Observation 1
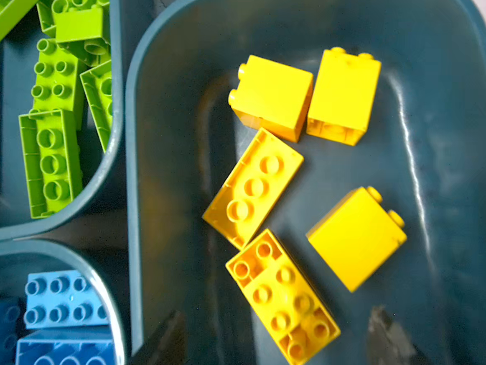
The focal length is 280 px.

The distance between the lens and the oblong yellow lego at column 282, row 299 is 15.6cm.
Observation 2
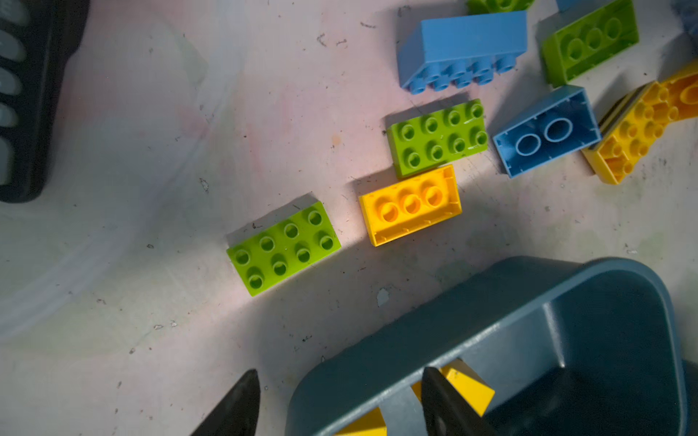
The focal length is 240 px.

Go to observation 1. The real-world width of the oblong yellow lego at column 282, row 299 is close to 3.3cm.
